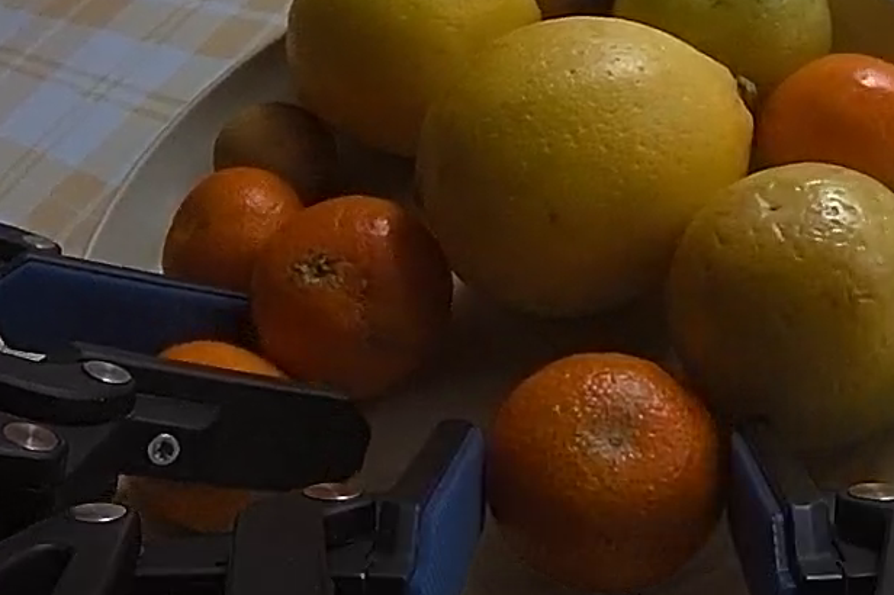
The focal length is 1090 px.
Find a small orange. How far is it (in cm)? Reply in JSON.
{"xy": [603, 454], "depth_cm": 13.9}
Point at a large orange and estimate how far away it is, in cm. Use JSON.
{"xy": [353, 290], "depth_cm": 19.3}
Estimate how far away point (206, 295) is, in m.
0.203
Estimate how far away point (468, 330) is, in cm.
21.5
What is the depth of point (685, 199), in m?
0.185
